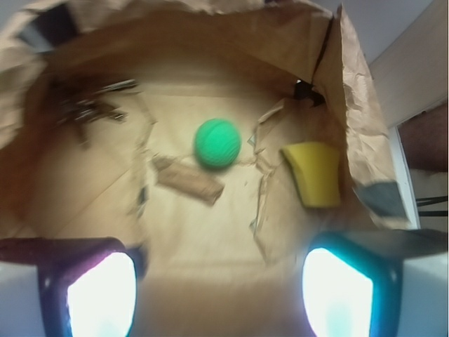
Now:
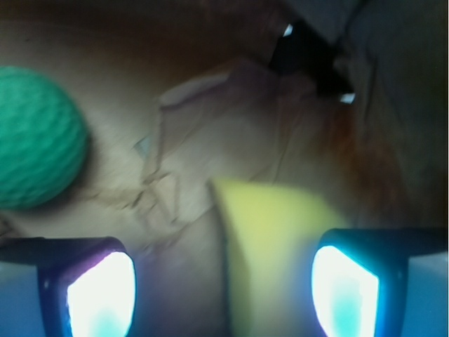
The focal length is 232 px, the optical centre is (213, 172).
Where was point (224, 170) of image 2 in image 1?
[285, 144]
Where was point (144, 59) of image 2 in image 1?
[242, 105]
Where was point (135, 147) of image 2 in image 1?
[247, 141]
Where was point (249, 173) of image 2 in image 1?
[296, 143]
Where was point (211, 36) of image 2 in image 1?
[266, 88]
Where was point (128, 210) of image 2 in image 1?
[252, 165]
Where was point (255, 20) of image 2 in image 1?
[285, 78]
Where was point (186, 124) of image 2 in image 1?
[266, 128]
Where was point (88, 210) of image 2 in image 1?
[238, 167]
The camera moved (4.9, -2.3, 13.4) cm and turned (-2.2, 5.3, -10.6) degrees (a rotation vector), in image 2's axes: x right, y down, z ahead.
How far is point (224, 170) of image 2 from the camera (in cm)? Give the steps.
In image 1: (285, 144)
Lens distortion: small
With the camera's turn undone = (285, 144) rotated by (2.2, -5.3, 10.6) degrees = (267, 147)
Disparity in x = 267 − 224 = 43 px
Pixels from centre = 267 − 213 = 54 px
Depth = (focal length × move right − pixels from centre × move ahead) / disparity = (232 × 4.9 − 54 × 13.4) / 43 = (1136.8 − 723.6) / 43 = 413.2 / 43 = 9.6 cm
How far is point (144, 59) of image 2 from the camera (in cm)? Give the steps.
In image 1: (242, 105)
Lens distortion: small
With the camera's turn undone = (242, 105) rotated by (2.2, -5.3, 10.6) degrees = (233, 101)
Disparity in x = 233 − 144 = 89 px
Pixels from centre = 233 − 213 = 20 px
Depth = (focal length × move right − pixels from centre × move ahead) / disparity = (232 × 4.9 − 20 × 13.4) / 89 = (1136.8 − 268) / 89 = 868.8 / 89 = 9.8 cm
